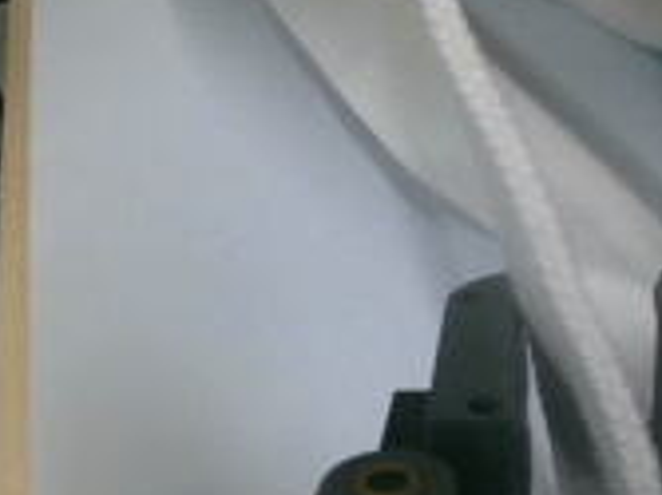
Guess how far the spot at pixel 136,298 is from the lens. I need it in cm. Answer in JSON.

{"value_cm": 17.6}

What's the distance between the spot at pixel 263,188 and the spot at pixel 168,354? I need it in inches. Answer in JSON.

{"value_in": 1.5}

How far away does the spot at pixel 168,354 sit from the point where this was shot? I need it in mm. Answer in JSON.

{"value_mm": 164}

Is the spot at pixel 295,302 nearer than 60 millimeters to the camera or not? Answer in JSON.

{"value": false}

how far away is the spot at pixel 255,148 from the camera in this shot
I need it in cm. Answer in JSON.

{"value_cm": 18.5}

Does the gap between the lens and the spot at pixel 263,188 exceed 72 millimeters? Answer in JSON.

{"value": true}

